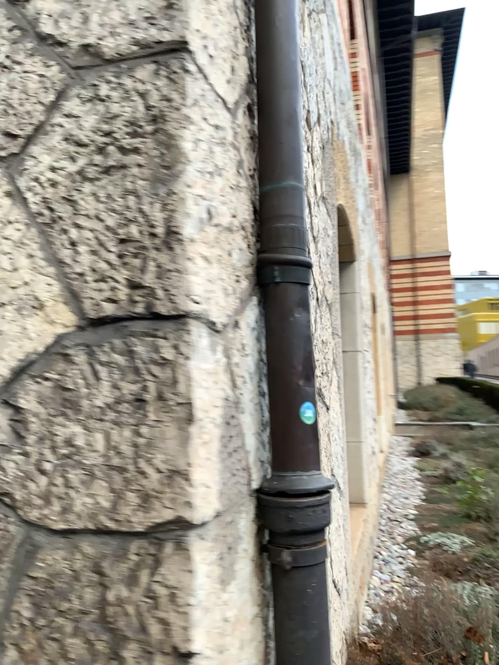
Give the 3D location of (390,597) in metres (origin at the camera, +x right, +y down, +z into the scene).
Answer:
(0.61, 1.18, 2.40)

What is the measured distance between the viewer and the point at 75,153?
2.98 ft

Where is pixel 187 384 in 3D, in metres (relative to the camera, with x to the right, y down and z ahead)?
(-0.09, 0.09, 0.83)

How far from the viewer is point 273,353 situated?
1133 millimetres

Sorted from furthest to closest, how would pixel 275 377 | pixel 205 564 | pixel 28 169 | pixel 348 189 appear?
pixel 348 189, pixel 275 377, pixel 28 169, pixel 205 564

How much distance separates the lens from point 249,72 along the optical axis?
1294 mm

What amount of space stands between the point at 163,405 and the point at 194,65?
55cm

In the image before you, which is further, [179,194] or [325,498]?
[325,498]

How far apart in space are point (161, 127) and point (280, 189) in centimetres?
35

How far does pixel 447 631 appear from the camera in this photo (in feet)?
6.74

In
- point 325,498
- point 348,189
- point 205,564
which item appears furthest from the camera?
point 348,189

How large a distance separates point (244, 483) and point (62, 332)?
0.43m

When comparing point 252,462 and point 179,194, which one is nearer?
point 179,194

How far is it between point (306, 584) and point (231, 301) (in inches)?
21.8

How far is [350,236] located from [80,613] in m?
3.22

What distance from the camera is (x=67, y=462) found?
86 centimetres

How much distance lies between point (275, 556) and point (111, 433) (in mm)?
446

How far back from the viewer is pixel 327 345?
2.57 meters

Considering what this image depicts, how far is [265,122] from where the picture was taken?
120cm

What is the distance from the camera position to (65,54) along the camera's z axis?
3.06ft

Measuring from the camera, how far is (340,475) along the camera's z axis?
2.57m

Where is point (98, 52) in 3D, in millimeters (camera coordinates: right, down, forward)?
(-247, -451, 917)

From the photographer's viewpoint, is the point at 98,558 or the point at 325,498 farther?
the point at 325,498
